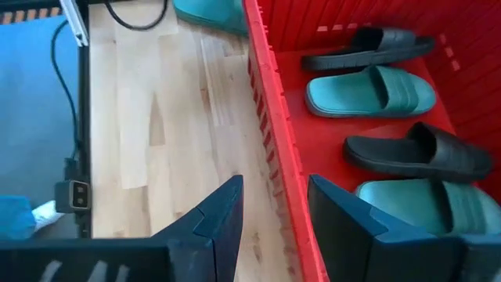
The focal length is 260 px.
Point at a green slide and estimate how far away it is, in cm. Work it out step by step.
Position in the image: (383, 92)
Opposite edges: (307, 91), (434, 91)
Size in pixels = 434 - 307 = 127 px
Real size ≈ 25.7 cm
Distance from the camera = focal length * real size / size in pixels = 260 * 25.7 / 127 = 52.6 cm
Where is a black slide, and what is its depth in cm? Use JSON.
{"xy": [383, 45], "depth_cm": 46.1}
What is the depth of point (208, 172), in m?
0.474
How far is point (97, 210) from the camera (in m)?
0.442
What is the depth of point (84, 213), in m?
0.435
